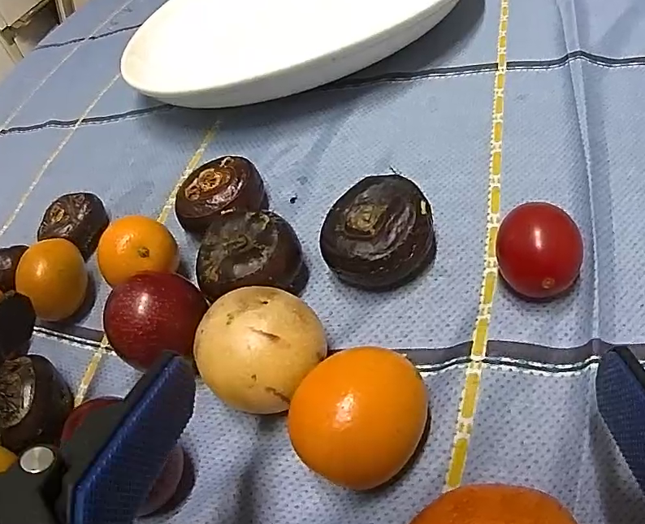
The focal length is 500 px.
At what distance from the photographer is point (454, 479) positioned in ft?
0.42

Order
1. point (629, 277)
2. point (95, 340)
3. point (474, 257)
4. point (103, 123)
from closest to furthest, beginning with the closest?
point (629, 277), point (474, 257), point (95, 340), point (103, 123)

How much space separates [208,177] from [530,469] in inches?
6.68

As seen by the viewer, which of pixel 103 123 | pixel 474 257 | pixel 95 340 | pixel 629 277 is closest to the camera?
pixel 629 277

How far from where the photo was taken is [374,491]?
0.436ft

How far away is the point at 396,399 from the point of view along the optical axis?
0.407 ft

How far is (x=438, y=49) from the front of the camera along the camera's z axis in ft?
0.86

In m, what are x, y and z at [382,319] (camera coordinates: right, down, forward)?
(0.020, 0.020, 0.169)

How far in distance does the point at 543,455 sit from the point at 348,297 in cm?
8.7

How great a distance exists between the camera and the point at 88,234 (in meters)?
0.24

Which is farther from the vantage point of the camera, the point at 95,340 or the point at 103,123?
the point at 103,123

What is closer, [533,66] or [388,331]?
[388,331]

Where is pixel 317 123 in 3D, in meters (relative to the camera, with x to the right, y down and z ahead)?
(-0.004, -0.070, 0.249)

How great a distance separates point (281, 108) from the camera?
10.53 inches

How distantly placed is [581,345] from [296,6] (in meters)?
0.32

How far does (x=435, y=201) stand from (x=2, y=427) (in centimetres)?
20.1

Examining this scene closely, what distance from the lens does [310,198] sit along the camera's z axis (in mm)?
216

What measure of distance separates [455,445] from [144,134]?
26.3cm

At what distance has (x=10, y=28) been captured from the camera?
1.18 meters

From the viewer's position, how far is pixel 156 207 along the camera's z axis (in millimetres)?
248

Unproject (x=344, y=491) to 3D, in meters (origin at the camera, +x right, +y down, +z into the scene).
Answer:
(0.005, 0.067, 0.136)

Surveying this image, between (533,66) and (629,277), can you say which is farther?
(533,66)

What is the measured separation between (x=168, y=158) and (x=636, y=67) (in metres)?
0.26
